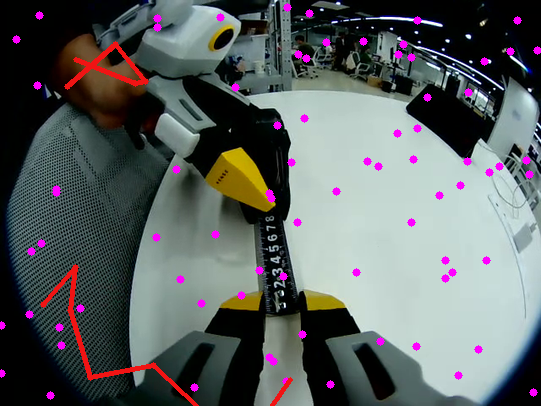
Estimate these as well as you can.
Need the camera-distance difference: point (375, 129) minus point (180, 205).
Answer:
Roughly 0.090 meters.
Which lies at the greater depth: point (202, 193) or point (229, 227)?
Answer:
Point (202, 193) is the farther one.
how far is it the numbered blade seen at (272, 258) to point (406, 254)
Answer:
Straight line: 0.126 meters.
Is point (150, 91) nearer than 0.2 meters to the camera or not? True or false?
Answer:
True.
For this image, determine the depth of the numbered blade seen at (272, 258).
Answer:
Close to 0.130 meters.
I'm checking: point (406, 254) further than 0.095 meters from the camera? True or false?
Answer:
True.
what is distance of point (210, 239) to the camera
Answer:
Roughly 0.158 meters.
